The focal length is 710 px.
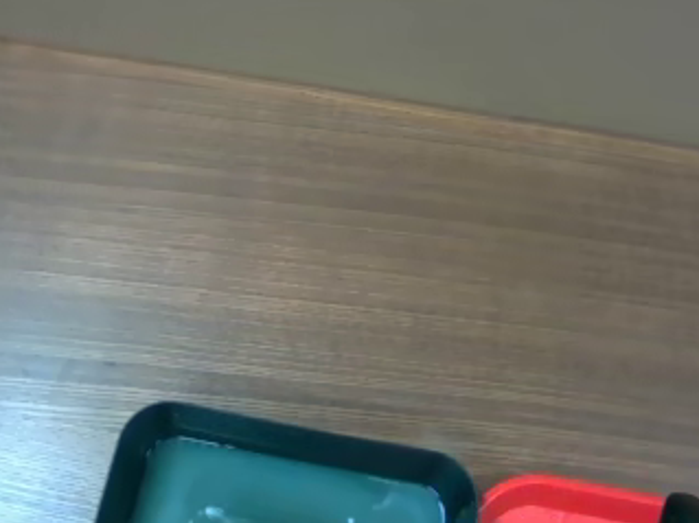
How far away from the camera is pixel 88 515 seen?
37.6 centimetres

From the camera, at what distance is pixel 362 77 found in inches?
21.12

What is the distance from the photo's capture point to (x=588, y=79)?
513 mm

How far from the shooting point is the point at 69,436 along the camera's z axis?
15.58 inches

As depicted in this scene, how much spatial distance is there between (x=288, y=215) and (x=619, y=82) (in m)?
0.248

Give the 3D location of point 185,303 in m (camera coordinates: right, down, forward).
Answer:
(-0.105, 0.027, 0.445)

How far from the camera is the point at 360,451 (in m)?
0.386

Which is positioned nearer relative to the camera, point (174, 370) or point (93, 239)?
point (174, 370)

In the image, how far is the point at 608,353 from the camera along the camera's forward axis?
0.456 m

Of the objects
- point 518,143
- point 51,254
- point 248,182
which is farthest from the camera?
point 518,143

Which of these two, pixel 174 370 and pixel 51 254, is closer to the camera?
pixel 174 370

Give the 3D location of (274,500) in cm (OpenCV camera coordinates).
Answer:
(-4.2, 13.2, 38.7)

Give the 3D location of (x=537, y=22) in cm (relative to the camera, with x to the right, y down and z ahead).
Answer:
(12.2, -15.5, 47.7)

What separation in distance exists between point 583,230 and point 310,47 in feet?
0.764

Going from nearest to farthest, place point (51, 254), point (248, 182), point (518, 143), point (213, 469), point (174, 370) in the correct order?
point (213, 469)
point (174, 370)
point (51, 254)
point (248, 182)
point (518, 143)

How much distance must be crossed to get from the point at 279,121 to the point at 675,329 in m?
0.305

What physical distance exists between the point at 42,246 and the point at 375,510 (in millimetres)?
271

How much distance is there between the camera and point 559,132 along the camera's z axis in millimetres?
544

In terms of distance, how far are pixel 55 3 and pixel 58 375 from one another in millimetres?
279

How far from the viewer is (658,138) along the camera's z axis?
0.550 m

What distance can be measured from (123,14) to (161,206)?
15.2cm

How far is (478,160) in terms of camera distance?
1.718ft

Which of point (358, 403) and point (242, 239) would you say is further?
point (242, 239)
